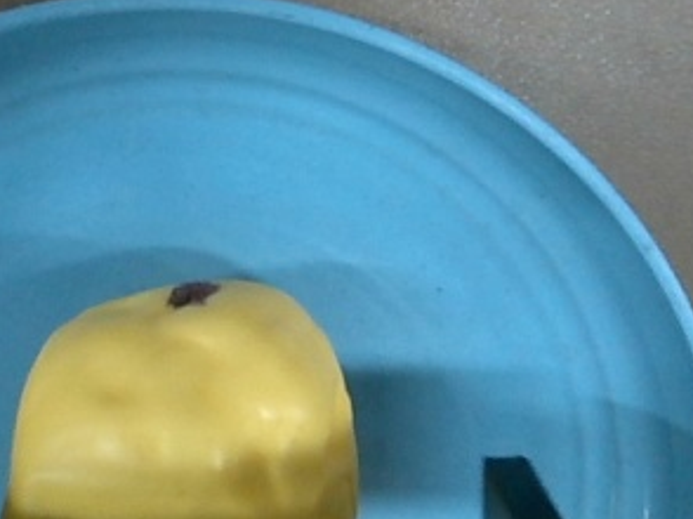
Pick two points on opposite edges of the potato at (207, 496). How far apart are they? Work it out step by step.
Actual size ≈ 5.2 cm
Edges: (8, 496), (357, 496)
Size in the image = 357 − 8 = 349 px
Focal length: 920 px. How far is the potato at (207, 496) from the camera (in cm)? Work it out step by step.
Depth = focal length × actual size ÷ size in the image = 920 × 5.2 ÷ 349 = 13.7 cm
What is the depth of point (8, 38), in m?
0.144
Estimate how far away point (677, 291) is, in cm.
14.8
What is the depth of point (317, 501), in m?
0.133
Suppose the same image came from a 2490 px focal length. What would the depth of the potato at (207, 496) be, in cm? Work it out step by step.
Depth = focal length × actual size ÷ size in the image = 2490 × 5.2 ÷ 349 = 37.1 cm
